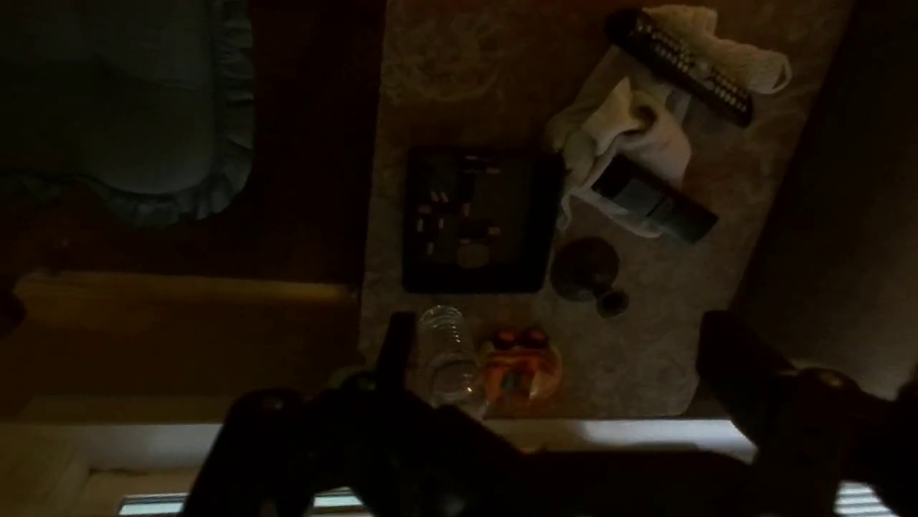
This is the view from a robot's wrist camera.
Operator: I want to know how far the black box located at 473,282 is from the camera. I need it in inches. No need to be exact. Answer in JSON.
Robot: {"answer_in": 25}
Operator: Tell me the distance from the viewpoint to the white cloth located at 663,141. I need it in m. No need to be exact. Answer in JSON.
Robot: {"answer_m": 0.56}
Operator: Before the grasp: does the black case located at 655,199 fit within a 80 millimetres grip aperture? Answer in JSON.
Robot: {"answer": true}
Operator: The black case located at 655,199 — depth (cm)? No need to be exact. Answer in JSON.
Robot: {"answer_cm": 62}
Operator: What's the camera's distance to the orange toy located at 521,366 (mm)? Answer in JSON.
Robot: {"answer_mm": 708}
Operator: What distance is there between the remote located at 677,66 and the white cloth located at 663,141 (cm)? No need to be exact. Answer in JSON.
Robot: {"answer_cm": 8}
